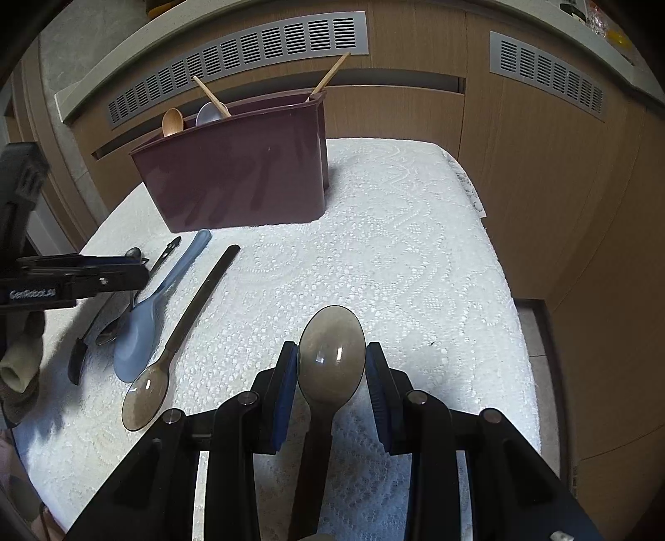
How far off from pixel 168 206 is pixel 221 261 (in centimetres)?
9.7

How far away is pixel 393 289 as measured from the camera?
0.17 m

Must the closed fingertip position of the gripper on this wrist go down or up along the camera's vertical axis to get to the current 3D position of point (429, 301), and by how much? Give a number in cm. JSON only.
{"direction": "up", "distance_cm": 2.4}

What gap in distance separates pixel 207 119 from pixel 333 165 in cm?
16.6

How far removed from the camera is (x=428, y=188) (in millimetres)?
250

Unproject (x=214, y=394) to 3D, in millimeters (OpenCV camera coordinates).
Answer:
(-68, 65, 127)

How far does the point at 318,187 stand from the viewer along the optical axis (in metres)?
0.20

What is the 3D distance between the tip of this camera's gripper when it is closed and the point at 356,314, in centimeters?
3.6

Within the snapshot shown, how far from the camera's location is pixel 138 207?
1.018 feet

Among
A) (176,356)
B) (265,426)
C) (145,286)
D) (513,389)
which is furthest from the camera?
(145,286)

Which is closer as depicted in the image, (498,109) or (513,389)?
(513,389)

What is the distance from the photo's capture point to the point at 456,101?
29.6cm

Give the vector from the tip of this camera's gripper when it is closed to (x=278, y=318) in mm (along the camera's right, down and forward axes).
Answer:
(-35, -13, 31)

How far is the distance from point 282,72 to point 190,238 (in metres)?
0.31

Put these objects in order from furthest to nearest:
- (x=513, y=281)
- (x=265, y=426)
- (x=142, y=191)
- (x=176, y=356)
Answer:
(x=513, y=281), (x=142, y=191), (x=176, y=356), (x=265, y=426)

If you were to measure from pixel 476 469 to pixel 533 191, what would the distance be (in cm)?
54.0

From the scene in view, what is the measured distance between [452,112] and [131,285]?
1.534ft

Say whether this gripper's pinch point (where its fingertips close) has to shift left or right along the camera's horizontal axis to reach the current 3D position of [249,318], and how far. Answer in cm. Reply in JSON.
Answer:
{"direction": "left", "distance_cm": 5.5}

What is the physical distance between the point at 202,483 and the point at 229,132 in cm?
22.7

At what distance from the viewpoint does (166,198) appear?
0.20 metres

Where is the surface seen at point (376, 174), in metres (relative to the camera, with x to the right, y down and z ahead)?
(0.052, -0.126, 0.277)

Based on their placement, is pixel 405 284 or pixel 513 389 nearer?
pixel 513 389

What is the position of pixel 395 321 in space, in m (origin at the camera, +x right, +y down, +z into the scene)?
(0.039, 0.023, 0.151)

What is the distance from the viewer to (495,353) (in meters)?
0.13

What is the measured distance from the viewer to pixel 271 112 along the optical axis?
0.15m

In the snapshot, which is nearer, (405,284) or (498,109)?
(405,284)

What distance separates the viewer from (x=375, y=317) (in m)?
0.15
